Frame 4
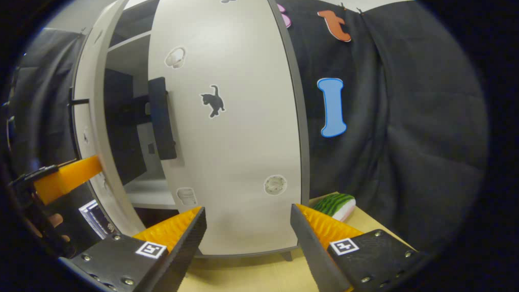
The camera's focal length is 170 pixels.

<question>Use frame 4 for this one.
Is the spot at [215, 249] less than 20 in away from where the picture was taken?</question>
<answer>Yes.</answer>
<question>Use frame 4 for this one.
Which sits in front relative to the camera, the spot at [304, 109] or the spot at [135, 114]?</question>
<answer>The spot at [304, 109].</answer>
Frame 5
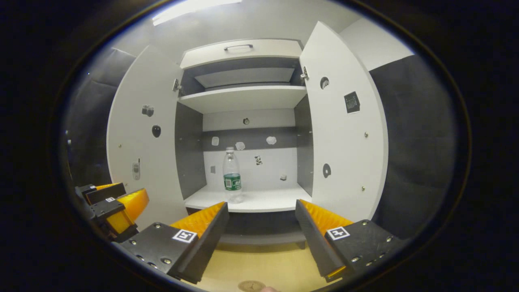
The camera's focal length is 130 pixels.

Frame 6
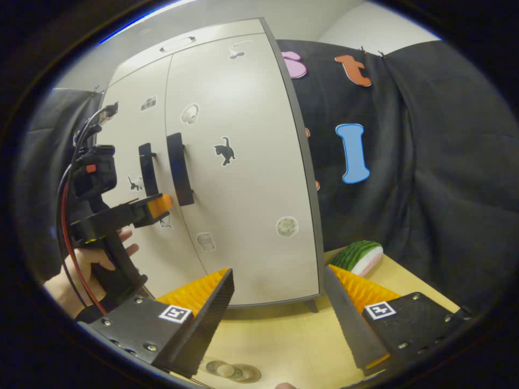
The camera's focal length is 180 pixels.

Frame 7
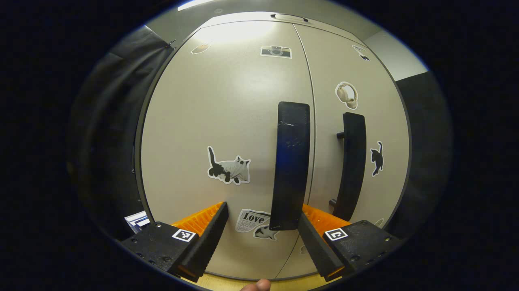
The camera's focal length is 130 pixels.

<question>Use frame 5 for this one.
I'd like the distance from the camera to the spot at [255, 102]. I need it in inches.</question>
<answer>23.1 in.</answer>
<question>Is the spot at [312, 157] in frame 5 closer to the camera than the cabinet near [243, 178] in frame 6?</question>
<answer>No.</answer>
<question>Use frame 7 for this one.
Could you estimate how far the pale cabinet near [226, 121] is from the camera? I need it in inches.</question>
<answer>6.8 in.</answer>
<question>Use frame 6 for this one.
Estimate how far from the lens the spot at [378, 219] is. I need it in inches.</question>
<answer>27.8 in.</answer>
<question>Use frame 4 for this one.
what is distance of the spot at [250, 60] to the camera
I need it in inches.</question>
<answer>9.3 in.</answer>
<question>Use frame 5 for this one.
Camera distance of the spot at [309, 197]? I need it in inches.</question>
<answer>17.6 in.</answer>
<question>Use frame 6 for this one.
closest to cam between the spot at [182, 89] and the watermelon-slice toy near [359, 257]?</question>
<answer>The spot at [182, 89].</answer>
